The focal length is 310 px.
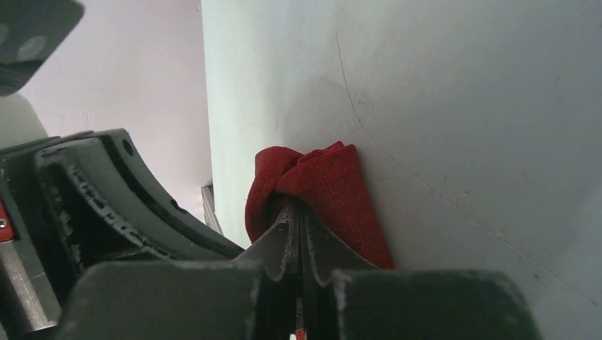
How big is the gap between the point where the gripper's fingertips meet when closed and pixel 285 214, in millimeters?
30

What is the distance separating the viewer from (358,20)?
104 millimetres

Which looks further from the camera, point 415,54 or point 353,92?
point 353,92

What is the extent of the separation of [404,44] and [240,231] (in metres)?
0.28

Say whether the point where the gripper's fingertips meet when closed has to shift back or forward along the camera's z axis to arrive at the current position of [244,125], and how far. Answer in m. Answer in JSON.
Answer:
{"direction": "forward", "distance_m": 0.093}

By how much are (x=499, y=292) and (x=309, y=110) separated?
0.12 m

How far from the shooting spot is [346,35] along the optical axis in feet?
0.36

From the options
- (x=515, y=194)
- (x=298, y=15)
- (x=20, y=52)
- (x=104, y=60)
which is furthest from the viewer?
(x=104, y=60)

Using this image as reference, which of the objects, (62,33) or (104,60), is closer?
(62,33)

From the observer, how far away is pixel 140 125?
415mm

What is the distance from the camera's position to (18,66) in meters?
0.10

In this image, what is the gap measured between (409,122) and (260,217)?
7.6cm

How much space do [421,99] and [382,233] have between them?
5.2cm

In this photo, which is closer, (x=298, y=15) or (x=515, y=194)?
(x=515, y=194)

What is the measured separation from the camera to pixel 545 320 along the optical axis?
0.225 feet

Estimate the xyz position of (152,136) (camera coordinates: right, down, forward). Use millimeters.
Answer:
(-214, -48, 431)

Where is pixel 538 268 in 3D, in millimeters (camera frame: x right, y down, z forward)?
(53, 22, 68)

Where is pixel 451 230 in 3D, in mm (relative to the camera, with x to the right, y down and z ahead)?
(42, 17, 86)

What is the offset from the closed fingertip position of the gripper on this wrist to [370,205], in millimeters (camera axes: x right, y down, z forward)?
(27, -4, -34)

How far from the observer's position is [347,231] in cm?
11.2

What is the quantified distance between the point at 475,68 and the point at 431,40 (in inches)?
0.61

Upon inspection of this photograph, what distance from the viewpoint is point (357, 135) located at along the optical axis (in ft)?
0.38

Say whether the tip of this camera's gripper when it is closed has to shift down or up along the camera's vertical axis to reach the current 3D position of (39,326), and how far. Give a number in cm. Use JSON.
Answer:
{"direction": "down", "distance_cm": 2.9}

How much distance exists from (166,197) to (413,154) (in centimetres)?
10.4

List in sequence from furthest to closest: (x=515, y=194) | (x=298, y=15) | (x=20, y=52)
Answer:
(x=298, y=15) > (x=20, y=52) > (x=515, y=194)

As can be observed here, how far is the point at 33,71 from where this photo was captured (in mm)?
112

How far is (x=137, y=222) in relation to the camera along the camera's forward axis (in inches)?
4.05
